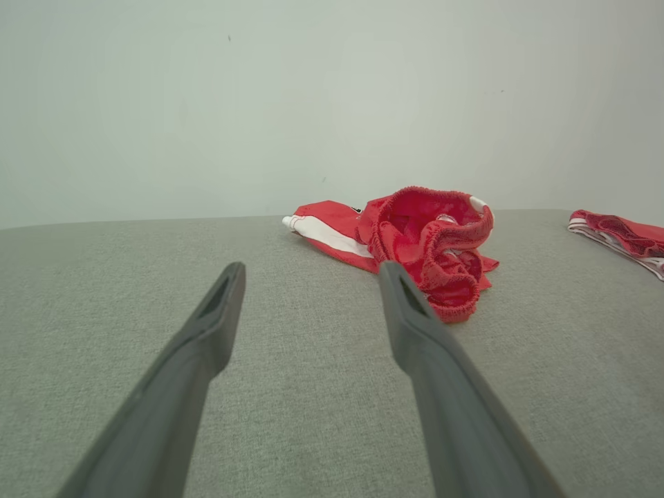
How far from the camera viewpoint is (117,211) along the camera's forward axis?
1.931 ft

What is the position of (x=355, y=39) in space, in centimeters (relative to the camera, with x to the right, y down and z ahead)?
(4.1, -36.0, 57.0)

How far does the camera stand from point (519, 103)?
706 mm

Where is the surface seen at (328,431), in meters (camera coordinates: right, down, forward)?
(-0.002, 0.105, 0.195)

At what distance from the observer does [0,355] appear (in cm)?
20.5

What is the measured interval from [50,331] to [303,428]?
0.197 metres

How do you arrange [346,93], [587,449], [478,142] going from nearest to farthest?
[587,449] < [346,93] < [478,142]

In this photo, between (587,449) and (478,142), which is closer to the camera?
(587,449)

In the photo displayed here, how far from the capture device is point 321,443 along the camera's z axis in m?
0.189

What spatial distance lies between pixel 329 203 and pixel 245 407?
25.9 centimetres

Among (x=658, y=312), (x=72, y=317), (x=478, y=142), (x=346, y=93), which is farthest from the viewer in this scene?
(x=478, y=142)

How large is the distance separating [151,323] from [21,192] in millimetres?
520

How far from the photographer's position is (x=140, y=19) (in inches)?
18.68

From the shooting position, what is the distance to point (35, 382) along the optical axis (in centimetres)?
19.3

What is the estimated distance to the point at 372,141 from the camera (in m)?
0.661

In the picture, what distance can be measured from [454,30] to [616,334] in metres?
0.560

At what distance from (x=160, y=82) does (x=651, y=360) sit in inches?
27.26

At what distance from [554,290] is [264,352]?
0.945 ft

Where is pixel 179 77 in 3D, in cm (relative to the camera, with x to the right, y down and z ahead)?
(-25.0, -28.3, 52.4)

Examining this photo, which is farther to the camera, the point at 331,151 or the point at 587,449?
the point at 331,151

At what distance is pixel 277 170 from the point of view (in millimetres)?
635

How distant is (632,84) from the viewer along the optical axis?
0.757 meters

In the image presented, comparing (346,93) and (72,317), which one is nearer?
(72,317)
